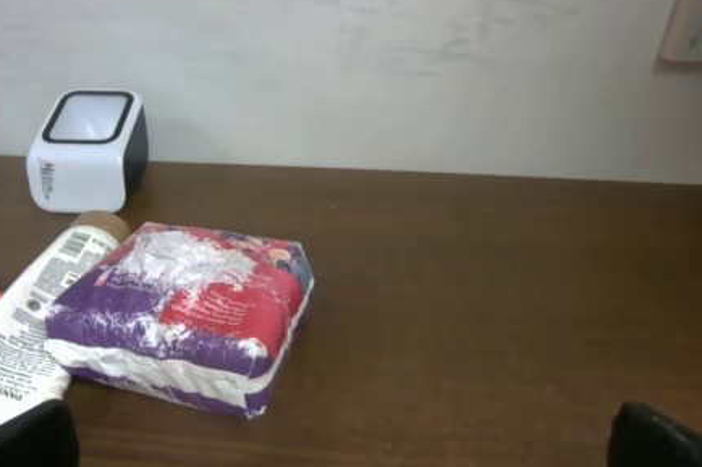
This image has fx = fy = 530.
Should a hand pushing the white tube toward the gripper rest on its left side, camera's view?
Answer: Yes.
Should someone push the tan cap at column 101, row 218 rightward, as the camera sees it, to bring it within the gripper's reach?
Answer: Yes.
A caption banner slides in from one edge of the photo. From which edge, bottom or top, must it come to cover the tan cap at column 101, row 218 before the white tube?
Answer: Top.
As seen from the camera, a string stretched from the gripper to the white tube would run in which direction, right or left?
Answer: Left.
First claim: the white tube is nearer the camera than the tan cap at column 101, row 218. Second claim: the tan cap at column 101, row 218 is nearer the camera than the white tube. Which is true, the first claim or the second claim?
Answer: The first claim.
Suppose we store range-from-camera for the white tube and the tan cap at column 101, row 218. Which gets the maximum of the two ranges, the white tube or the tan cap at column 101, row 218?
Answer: The tan cap.
